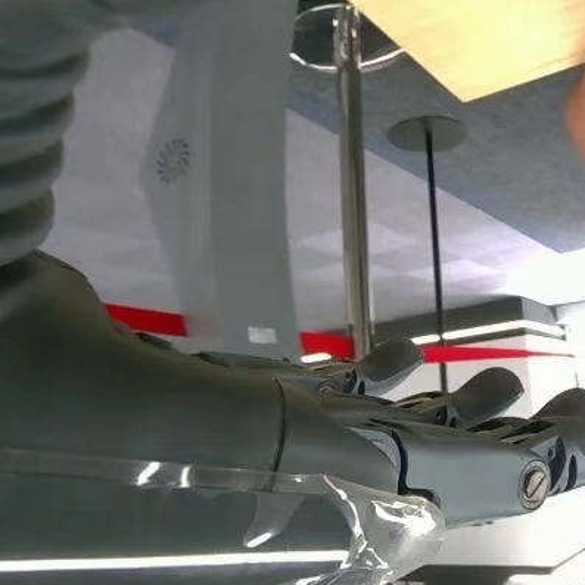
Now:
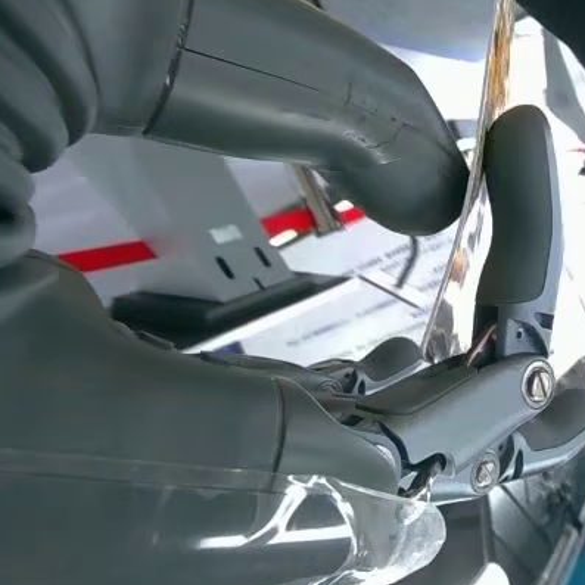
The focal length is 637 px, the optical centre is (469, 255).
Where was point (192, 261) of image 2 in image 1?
[218, 351]
